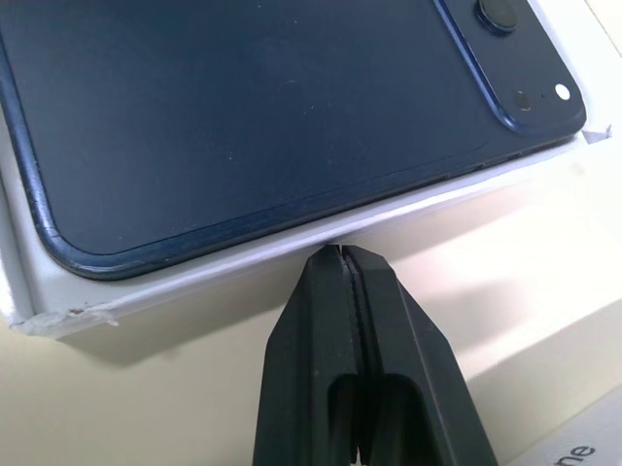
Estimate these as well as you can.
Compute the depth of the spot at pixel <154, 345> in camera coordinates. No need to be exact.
9 centimetres.
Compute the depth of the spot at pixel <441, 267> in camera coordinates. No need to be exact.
12 centimetres.
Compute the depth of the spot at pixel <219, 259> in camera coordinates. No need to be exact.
8 centimetres.
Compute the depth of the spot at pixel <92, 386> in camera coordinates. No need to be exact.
9 centimetres.
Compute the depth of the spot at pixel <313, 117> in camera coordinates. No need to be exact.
9 centimetres.
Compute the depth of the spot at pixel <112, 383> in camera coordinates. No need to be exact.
9 centimetres.
